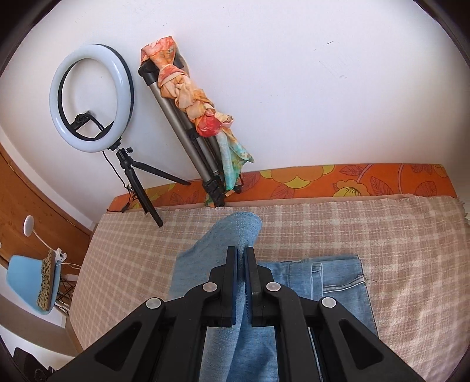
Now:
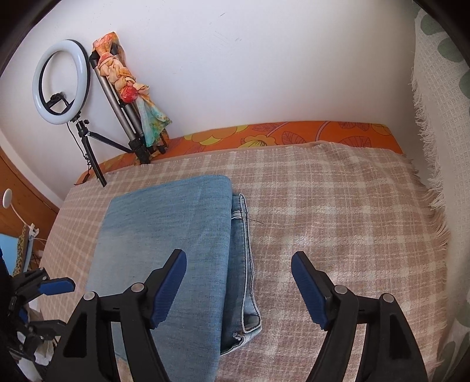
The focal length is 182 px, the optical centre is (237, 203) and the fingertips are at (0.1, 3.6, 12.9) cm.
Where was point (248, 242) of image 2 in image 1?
[369, 300]
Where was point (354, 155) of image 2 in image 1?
[432, 208]
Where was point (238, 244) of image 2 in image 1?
[365, 305]
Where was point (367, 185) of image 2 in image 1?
[439, 237]
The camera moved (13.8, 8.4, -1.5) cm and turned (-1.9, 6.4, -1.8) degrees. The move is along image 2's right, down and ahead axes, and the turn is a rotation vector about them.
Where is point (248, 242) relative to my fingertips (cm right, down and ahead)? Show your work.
Match in image 1: (369, 300)
Lens distortion: too large to triangulate
Depth by eye ≈ 20.3 cm
Right of the camera = (x - centre x) × depth / focal length = (248 - 237) × 20.3 / 182 = 1.2 cm
Down from the camera = (y - centre y) × depth / focal length = (242 - 203) × 20.3 / 182 = 4.4 cm
From the fingertips = (right, down, depth) - fingertips = (1.2, 4.4, 20.3) - (0.1, 3.6, 12.9) = (1.1, 0.8, 7.4) cm
Would the fingertips close on that exact spot? no
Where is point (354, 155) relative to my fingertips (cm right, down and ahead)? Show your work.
Match in image 1: (432, 208)
Lens distortion: too large to triangulate
Depth by eye ≈ 22.3 cm
Right of the camera ≈ 17.4 cm
Down from the camera ≈ -7.3 cm
From the fingertips = (right, down, depth) - fingertips = (17.4, -7.3, 22.3) - (0.1, 3.6, 12.9) = (17.3, -10.9, 9.4) cm
Would the fingertips close on that exact spot? no
